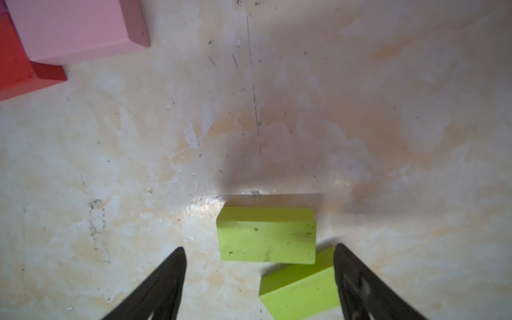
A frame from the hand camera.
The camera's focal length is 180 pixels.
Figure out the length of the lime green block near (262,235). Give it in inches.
Roughly 2.4 in.
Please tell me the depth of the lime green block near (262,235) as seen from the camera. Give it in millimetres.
112 mm.
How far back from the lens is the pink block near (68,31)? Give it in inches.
It's roughly 3.6 in from the lens.
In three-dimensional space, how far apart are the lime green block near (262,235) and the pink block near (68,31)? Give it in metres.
Around 0.147 m, point to point.
